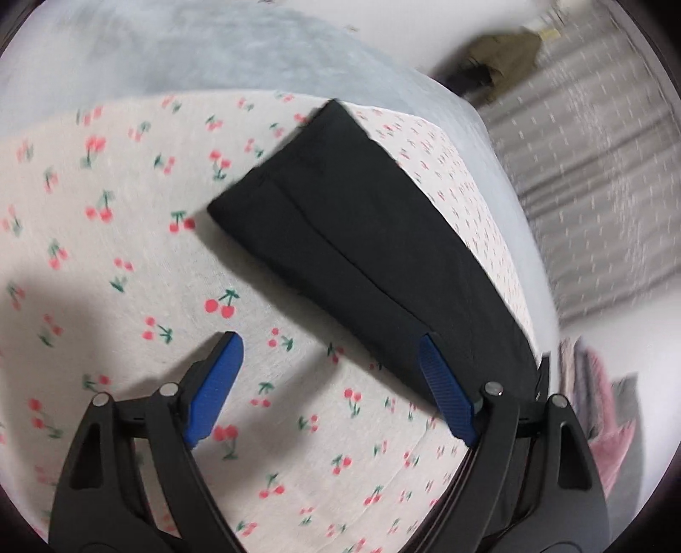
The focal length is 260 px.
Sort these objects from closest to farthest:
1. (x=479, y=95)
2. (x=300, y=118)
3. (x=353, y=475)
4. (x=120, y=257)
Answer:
(x=120, y=257), (x=353, y=475), (x=300, y=118), (x=479, y=95)

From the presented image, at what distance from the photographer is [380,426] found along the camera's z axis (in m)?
0.147

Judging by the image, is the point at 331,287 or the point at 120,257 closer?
the point at 120,257

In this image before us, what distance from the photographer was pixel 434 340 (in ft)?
0.328

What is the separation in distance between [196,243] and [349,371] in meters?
0.111

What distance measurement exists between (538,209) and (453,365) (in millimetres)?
2434

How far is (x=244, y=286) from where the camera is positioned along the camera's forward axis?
0.126 meters

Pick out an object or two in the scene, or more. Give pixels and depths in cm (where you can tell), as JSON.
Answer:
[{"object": "cherry-print sheet", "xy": [107, 238], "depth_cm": 8.8}, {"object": "pale grey blanket", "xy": [213, 55]}]

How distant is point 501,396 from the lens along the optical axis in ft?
0.209

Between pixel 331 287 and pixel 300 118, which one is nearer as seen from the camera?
pixel 331 287

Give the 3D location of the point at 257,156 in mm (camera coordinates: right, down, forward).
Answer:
(-45, -76, 156)

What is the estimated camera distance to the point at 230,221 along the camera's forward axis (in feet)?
0.402

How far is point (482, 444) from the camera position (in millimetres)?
48

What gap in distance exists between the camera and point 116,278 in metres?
0.087

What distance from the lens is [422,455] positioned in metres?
0.160

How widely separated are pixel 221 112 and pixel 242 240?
10.5 centimetres

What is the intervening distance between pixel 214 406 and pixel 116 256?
0.077 m

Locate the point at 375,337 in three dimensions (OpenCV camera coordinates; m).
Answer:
(0.028, 0.038, 0.150)
